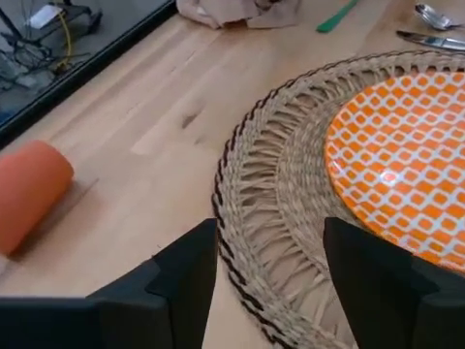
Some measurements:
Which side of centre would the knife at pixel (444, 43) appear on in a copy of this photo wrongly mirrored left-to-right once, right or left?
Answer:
Left.
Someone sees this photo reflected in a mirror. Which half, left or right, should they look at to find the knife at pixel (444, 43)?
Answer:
Left.
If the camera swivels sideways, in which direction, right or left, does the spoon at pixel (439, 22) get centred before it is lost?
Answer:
Right.
